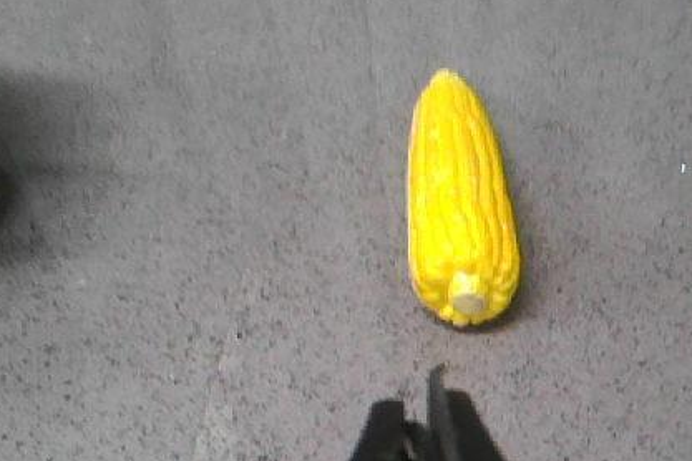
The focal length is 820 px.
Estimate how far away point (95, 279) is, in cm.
40.8
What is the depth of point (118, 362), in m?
0.371
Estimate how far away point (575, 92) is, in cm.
50.8
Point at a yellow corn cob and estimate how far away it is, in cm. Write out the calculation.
Position in the image: (463, 229)
Edges: (409, 198), (508, 198)
Apparent size = 508 - 409 = 99 px
Physical size ~ 4.7 cm
Distance = focal length * physical size / apparent size = 820 * 4.7 / 99 = 38.9 cm
